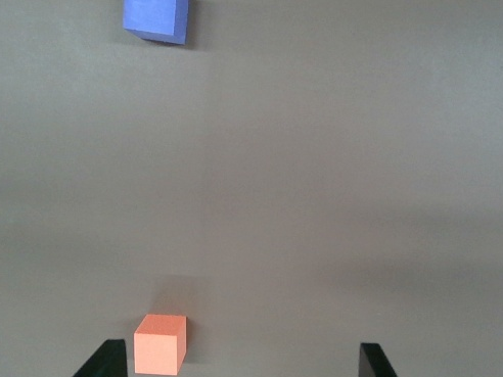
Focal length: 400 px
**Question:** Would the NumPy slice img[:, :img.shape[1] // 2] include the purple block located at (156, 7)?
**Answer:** Yes

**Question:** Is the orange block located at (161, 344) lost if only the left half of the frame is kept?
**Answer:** No

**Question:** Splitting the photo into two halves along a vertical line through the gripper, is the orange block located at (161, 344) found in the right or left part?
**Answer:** Left

